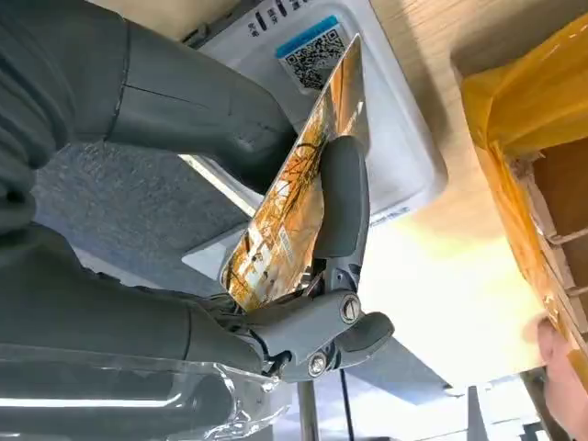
The point at <444, 399> — depth? ~365 cm
How much further from the camera does the point at <178, 186> appear to be than the white sensor at pixel <396, 138>? ~104 cm
Compute the depth difference, the point at <81, 163> minus the point at <501, 183>. ~98 cm
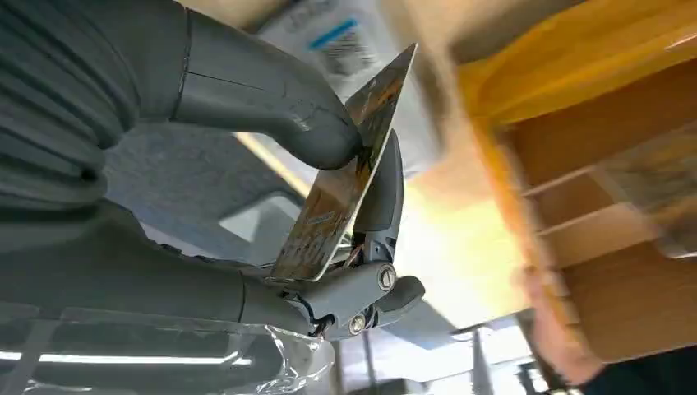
The point at <650, 342> — depth? ~21 cm
How much further from the camera does the point at <183, 218> appear to be than the point at <647, 327>? ~127 cm
Compute the depth difference, the point at <576, 310> minus the point at <332, 72>. ~6 cm
